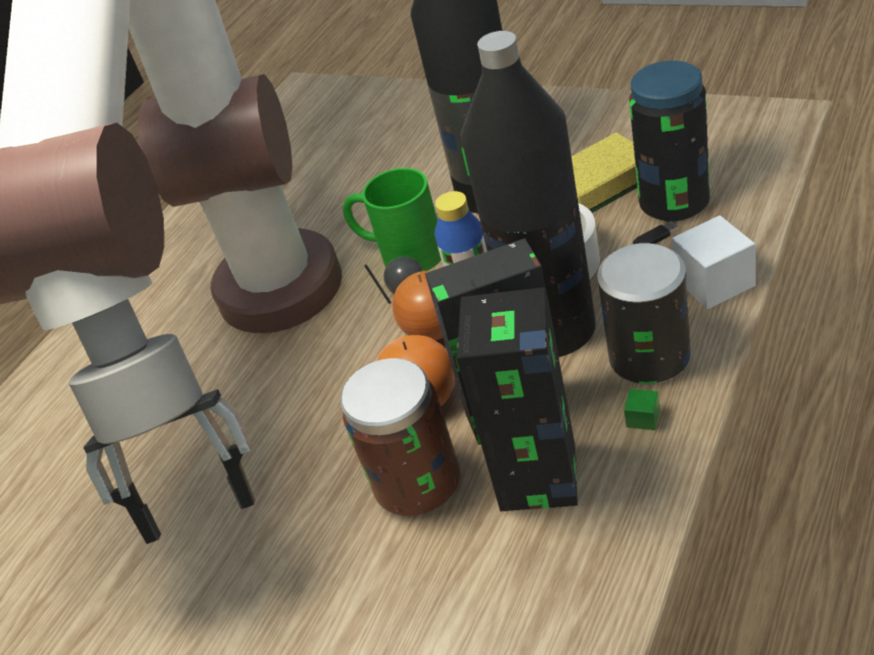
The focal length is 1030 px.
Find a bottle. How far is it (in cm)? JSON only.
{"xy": [529, 183], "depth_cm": 83.5}
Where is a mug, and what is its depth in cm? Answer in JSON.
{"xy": [400, 221], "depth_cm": 105.6}
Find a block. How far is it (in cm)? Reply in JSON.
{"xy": [716, 261], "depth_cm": 94.2}
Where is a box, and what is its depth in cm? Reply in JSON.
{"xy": [518, 398], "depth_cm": 75.8}
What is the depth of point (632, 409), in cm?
87.5
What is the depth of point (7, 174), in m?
0.67
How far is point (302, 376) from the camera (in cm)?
102.8
